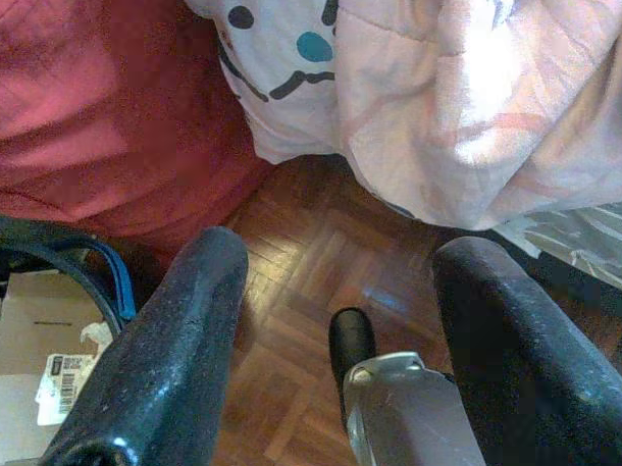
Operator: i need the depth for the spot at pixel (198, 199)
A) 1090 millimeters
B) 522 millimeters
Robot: B
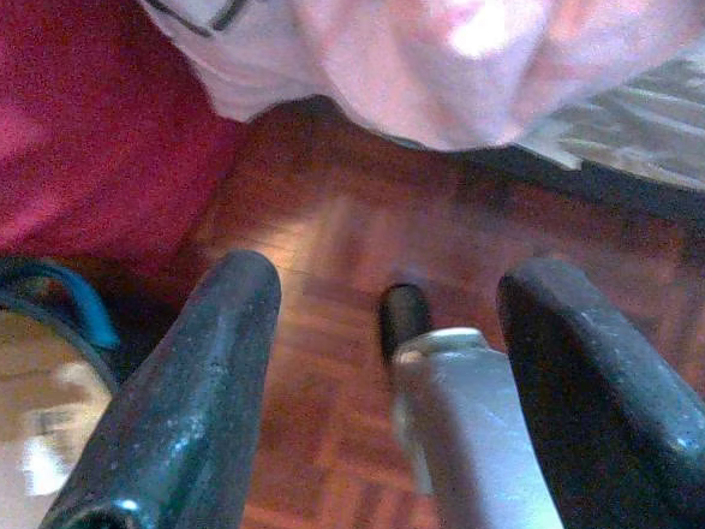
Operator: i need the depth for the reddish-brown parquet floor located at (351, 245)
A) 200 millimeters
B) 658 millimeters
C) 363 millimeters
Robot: B
